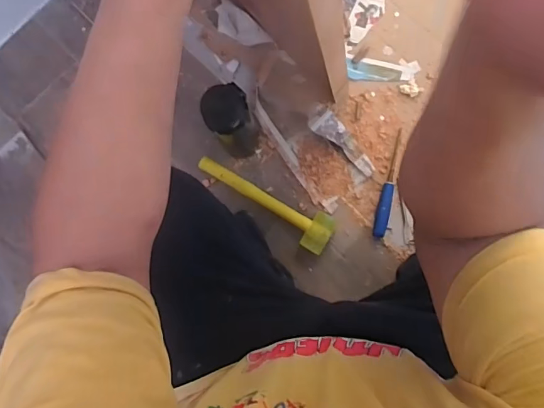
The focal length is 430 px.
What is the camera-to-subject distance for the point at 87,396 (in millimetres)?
251

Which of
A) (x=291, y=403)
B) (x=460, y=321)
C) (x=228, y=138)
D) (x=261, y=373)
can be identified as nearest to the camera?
(x=460, y=321)

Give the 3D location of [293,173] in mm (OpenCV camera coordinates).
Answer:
(46, -65, 927)

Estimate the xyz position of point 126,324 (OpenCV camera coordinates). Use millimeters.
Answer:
(-97, 81, 291)

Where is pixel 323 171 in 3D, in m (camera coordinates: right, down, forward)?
(0.109, -0.068, 0.913)

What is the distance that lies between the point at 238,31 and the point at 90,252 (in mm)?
758

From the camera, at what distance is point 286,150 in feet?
3.063

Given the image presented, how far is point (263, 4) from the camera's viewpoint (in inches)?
35.03

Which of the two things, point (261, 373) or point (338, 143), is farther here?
point (338, 143)

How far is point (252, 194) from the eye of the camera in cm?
91.3

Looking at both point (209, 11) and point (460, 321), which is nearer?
point (460, 321)

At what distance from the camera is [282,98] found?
0.949m

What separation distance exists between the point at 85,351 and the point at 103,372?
0.017 m

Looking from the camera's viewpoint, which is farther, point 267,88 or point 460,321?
point 267,88

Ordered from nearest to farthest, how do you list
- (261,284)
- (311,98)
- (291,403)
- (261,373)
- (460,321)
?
1. (460,321)
2. (291,403)
3. (261,373)
4. (261,284)
5. (311,98)

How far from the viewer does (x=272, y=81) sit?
94.7 centimetres

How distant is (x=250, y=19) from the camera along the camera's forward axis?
915mm

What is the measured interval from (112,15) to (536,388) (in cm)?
31.9

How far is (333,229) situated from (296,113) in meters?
0.264

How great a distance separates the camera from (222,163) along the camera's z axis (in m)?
0.948

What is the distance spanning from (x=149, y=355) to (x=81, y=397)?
51 millimetres

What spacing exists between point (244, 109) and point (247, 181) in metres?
0.213

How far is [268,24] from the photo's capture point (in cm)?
91.1
